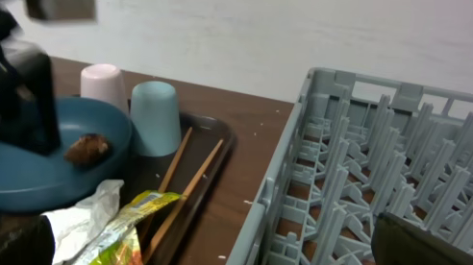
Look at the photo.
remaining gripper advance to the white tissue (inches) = 5.3
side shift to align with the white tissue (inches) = left: 4.6
